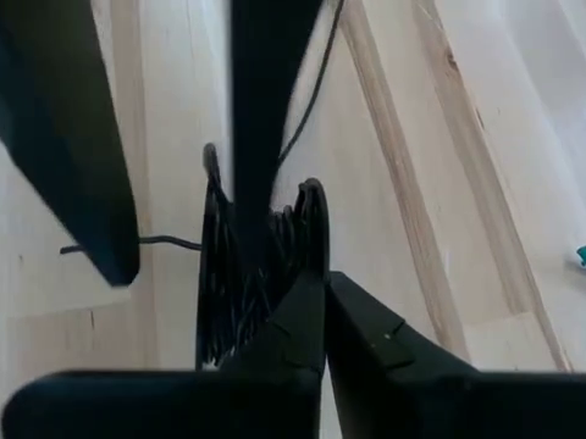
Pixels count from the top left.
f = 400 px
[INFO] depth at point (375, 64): 7.9 inches
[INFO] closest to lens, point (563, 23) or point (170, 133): point (170, 133)
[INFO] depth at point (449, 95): 8.0 inches
